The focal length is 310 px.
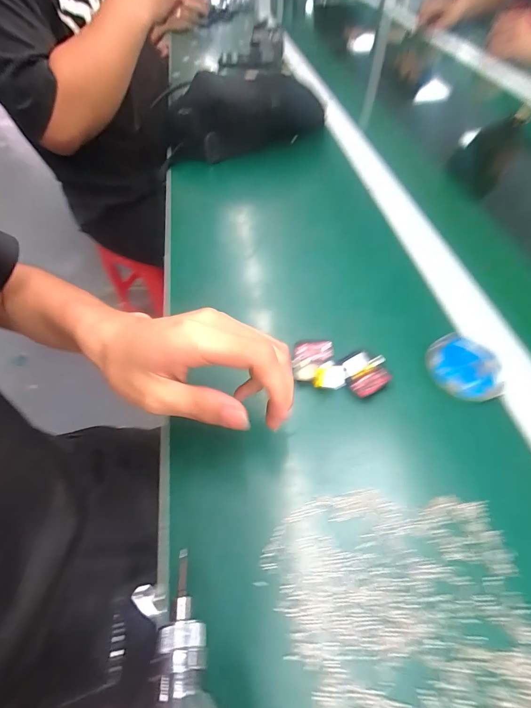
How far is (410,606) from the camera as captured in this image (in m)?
0.20

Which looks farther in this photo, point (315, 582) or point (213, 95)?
point (213, 95)

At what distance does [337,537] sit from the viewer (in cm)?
22.4

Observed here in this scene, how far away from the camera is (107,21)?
45.9cm

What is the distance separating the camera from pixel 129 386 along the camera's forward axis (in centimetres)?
18.7

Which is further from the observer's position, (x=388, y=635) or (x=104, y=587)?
(x=104, y=587)

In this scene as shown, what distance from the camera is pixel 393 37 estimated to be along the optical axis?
46.95 inches

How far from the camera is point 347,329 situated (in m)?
0.34

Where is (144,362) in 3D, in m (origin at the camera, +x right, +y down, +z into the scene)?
(-0.068, 0.004, 0.179)

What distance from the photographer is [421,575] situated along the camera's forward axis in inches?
8.29

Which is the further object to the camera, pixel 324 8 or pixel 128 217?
pixel 324 8

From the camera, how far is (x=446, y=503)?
23.0cm

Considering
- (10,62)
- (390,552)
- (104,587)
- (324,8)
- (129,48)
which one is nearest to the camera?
(390,552)

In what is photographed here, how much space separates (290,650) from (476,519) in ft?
0.49

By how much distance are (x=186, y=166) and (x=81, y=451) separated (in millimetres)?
436

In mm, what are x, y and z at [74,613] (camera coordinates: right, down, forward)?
(-170, 230, 293)

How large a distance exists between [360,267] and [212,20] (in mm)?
1077

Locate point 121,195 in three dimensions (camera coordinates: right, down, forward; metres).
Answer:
(-0.309, -0.346, 0.667)

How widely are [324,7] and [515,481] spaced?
194.8cm

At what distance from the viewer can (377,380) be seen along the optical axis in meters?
0.28

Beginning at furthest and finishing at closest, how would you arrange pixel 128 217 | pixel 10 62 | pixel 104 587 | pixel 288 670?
pixel 128 217, pixel 10 62, pixel 104 587, pixel 288 670

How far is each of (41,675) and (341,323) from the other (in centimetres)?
39.8

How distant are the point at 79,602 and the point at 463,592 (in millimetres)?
319
